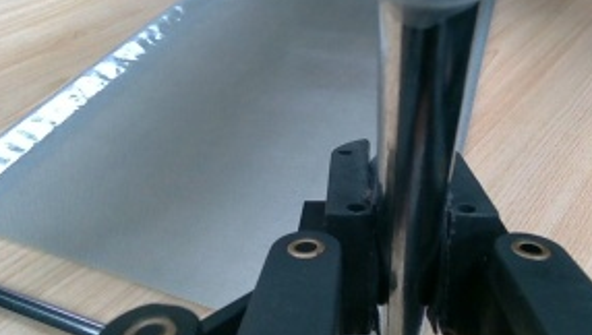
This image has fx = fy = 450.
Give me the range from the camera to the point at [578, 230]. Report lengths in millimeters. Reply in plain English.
As far as I can tell, the point at [578, 230] is 206 mm from the camera.
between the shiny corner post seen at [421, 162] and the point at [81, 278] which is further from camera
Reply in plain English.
Of the shiny corner post seen at [421, 162] and the point at [81, 278], the camera is farther from the point at [81, 278].
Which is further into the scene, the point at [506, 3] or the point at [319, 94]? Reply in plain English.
Seen from the camera, of the point at [506, 3] and the point at [319, 94] the further one is the point at [506, 3].
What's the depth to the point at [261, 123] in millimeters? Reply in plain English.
The depth at the point at [261, 123] is 288 mm.
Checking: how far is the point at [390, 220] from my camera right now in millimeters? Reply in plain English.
From the viewpoint of this photo, the point at [390, 220] is 75 mm away.
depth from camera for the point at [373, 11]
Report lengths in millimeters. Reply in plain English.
Measured from the camera, the point at [373, 11] is 385 mm away.
